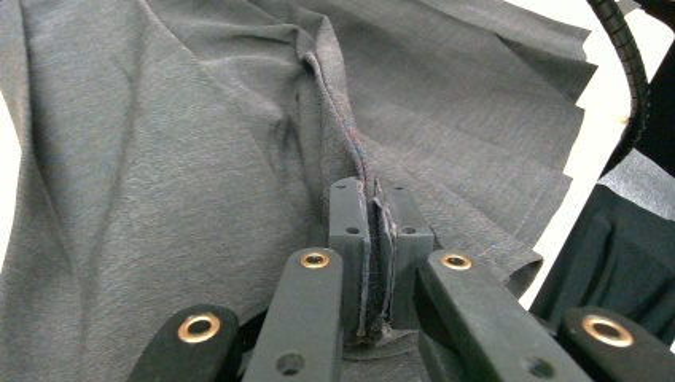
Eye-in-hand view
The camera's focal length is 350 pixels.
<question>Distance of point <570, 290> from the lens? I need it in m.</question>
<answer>0.247 m, roughly.</answer>
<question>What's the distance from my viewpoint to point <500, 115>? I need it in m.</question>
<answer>Roughly 0.236 m from the viewpoint.</answer>
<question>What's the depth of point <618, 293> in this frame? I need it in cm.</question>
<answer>Around 25.1 cm.</answer>
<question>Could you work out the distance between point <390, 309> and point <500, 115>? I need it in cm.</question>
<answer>~19.6 cm</answer>
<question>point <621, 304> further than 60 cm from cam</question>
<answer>No</answer>
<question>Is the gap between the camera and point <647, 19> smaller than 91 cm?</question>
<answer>Yes</answer>
